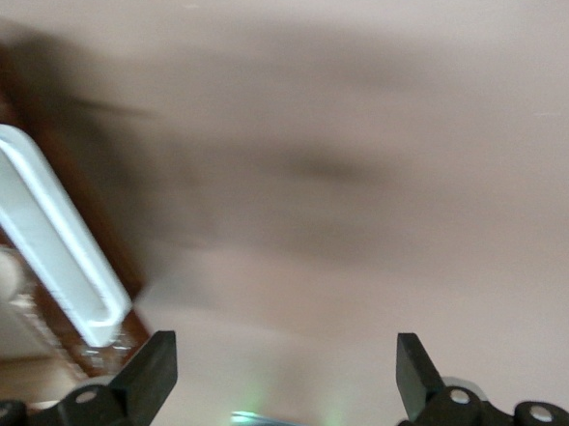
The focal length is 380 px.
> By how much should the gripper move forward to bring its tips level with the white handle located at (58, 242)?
That'd be 14.2cm.
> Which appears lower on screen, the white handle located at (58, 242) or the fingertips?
In the 2D image, the fingertips appear lower than the white handle located at (58, 242).
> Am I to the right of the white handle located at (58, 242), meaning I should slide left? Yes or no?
yes
